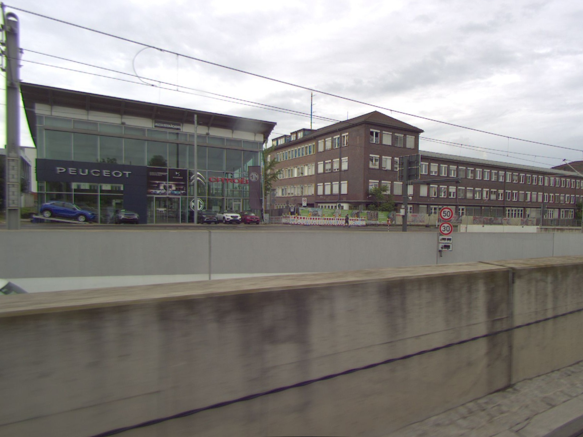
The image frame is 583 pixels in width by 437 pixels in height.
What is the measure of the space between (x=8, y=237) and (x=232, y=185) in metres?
36.0

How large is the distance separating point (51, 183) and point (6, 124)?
27.0 metres

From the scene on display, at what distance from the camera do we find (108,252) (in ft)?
32.5

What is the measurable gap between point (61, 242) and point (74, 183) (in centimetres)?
3153

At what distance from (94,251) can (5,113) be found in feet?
21.1

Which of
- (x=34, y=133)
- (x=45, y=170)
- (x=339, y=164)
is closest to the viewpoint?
(x=45, y=170)

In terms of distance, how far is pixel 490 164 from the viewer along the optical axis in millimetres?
73019

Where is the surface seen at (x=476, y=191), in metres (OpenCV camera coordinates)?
(37.61, -5.24, 71.19)

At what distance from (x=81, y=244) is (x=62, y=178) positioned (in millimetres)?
31505

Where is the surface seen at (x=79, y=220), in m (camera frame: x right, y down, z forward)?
(-18.55, 0.16, 32.48)

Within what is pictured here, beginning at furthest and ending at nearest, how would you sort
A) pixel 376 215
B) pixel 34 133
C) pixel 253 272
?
pixel 376 215 > pixel 34 133 > pixel 253 272

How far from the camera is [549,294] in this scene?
10.6ft

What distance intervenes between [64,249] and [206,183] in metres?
34.3

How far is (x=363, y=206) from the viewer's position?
53.0 metres

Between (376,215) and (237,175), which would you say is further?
(376,215)

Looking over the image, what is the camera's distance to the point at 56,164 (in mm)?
35661

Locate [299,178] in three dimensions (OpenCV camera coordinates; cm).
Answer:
(167, -785, 7301)

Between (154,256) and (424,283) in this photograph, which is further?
(424,283)

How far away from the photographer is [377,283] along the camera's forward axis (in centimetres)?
1449

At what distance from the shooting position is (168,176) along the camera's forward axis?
4099 centimetres

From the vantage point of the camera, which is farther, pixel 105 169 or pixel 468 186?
pixel 468 186

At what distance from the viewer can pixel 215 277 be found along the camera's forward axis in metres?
11.3

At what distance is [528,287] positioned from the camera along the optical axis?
3.04m
